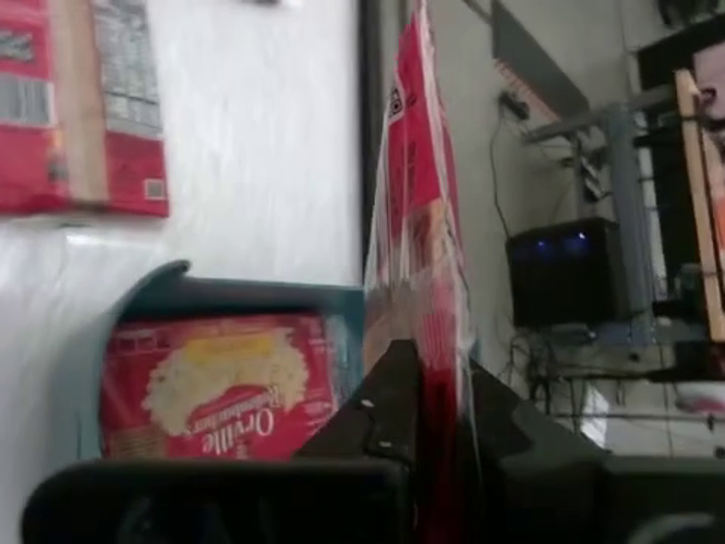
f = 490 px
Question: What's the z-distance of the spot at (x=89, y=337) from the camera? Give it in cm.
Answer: approximately 27.1 centimeters

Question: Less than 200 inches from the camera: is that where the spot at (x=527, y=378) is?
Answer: yes

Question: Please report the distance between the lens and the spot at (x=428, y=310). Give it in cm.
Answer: approximately 9.3 centimeters

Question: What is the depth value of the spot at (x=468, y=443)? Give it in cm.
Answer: approximately 6.8 centimeters

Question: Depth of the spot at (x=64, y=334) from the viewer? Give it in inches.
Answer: approximately 10.6 inches

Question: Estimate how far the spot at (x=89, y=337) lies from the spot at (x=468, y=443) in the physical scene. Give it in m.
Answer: approximately 0.264 meters

